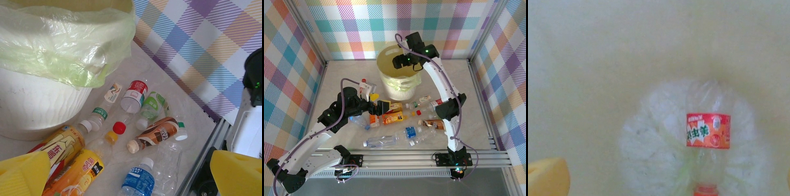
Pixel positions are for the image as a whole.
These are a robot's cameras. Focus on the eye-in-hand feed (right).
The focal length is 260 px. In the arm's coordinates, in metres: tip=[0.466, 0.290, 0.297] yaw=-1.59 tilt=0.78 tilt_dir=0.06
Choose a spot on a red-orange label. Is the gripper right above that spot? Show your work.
Red-orange label: at (707, 141)
Where the gripper would land: (692, 160)
Gap right in the picture ≈ 0.020 m
Gap up in the picture ≈ 0.023 m
Picture right, in the arm's axes = (cos(yaw), sin(yaw)) = (cos(-1.59), sin(-1.59)) = (-0.019, -1.000)
Picture up, in the arm's axes = (-sin(yaw), cos(yaw)) = (1.000, -0.019)
Move = gap right × picture right + gap up × picture up = 0.020 × (-0.019, -1.000) + 0.023 × (1.000, -0.019) = (0.023, -0.020) m
New position = tip + move = (0.466, 0.290) + (0.023, -0.020) = (0.489, 0.270) m
Distance to move = √(0.023² + (-0.020)²) = 0.030 m
Lined up (within 0.02 m)? 0.030 ≥ 0.02, so no
